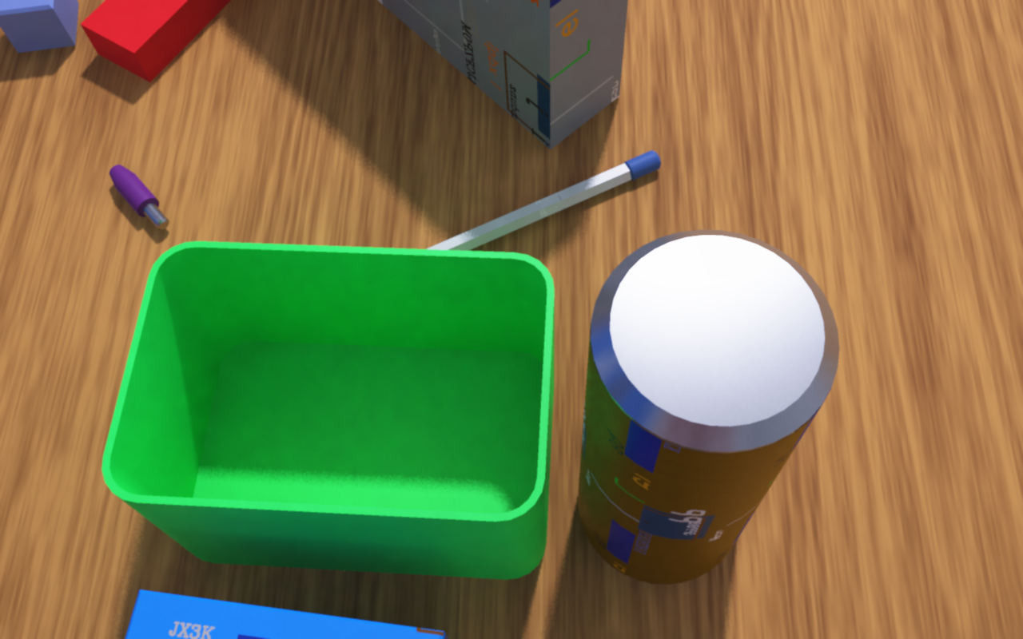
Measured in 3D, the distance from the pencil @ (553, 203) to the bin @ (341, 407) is 10.9 centimetres.
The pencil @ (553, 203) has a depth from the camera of 38.2 centimetres.
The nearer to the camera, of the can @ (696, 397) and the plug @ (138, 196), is the can.
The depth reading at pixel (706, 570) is 31.7 centimetres.
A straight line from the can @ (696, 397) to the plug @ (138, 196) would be 26.0 centimetres long.
